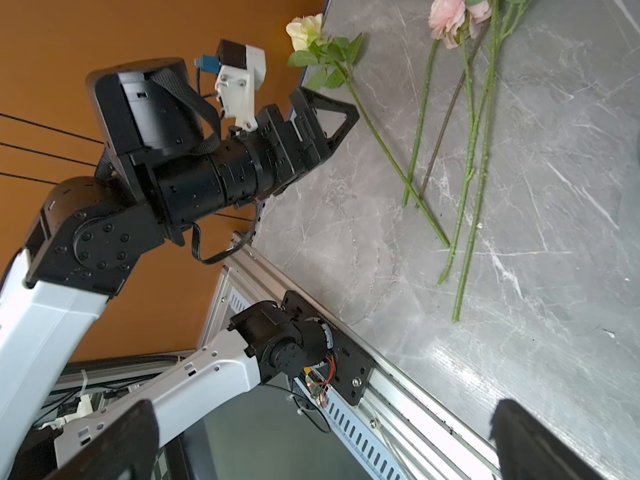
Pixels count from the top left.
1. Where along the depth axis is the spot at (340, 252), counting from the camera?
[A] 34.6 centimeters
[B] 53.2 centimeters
B
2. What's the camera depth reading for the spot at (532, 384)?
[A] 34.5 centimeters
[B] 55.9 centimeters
A
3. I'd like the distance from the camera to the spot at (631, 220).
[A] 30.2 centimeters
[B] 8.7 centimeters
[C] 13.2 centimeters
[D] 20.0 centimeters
A
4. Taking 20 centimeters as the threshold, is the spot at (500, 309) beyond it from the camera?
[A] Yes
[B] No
A
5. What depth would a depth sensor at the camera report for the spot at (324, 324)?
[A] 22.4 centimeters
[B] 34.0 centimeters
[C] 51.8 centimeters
C
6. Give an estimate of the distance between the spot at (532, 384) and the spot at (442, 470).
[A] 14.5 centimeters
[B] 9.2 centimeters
A
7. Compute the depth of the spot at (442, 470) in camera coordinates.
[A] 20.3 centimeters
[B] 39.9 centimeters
B
